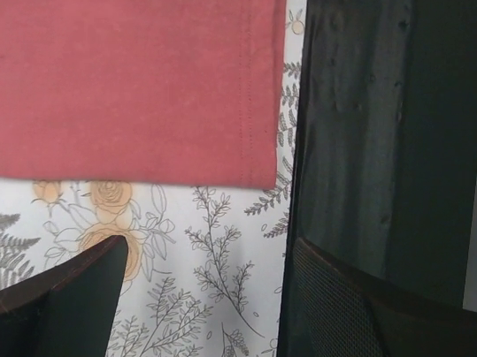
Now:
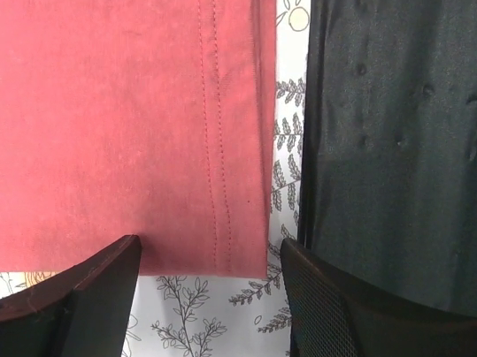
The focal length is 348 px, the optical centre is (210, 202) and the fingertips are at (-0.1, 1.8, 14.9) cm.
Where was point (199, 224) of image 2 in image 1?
[230, 147]
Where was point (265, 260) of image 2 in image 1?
[274, 177]
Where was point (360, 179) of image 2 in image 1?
[333, 130]
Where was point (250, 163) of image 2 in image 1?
[267, 107]
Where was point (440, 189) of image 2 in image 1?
[381, 138]
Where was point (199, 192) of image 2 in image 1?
[233, 125]
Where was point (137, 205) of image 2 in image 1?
[188, 133]
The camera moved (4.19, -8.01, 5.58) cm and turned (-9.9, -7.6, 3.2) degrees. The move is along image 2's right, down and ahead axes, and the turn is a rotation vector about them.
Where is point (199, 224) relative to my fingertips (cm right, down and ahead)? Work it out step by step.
Same point in image 1: (230, 147)
Lens distortion: small
Corrected for the turn = (230, 147) rotated by (9.9, 7.6, -3.2) degrees = (274, 79)
Disparity in y = 79 − 224 = -145 px
Pixels from centre = 79 − 202 = -123 px
Depth = (focal length × move down − pixels from centre × move ahead) ÷ disparity = (348 × (-8.01) − (-123) × 5.58) ÷ (-145) = (-2787.48 − (-686.34)) ÷ (-145) = -2101.14 ÷ (-145) = 14.5 cm
Right of the camera = (x − centre x) × depth ÷ focal length = (199 − 210) × 14.5 ÷ 348 = -0.5 cm
Down from the camera = (y − centre y) × depth ÷ focal length = (224 − 202) × 14.5 ÷ 348 = 0.9 cm
Offset = (right, down, depth) − fingertips = (-0.5, 0.9, 14.5) − (-0.1, 1.8, 14.9) = (-0.4, -0.9, -0.4) cm
If I closed now, would that point be between the fingertips? yes
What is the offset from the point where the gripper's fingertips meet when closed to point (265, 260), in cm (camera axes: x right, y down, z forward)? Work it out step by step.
Same point in image 1: (274, 177)
Lens distortion: small
Corrected for the turn = (274, 177) rotated by (9.9, 7.6, -3.2) degrees = (323, 108)
Disparity in y = 108 − 260 = -152 px
Pixels from centre = 108 − 202 = -94 px
Depth = (focal length × move down − pixels from centre × move ahead) ÷ disparity = (348 × (-8.01) − (-94) × 5.58) ÷ (-152) = (-2787.48 − (-524.52)) ÷ (-152) = -2262.96 ÷ (-152) = 14.9 cm
Right of the camera = (x − centre x) × depth ÷ focal length = (265 − 210) × 14.9 ÷ 348 = 2.4 cm
Down from the camera = (y − centre y) × depth ÷ focal length = (260 − 202) × 14.9 ÷ 348 = 2.5 cm
Offset = (right, down, depth) − fingertips = (2.4, 2.5, 14.9) − (-0.1, 1.8, 14.9) = (2.5, 0.7, 0.0) cm
If I closed now, would that point be between the fingertips? maybe
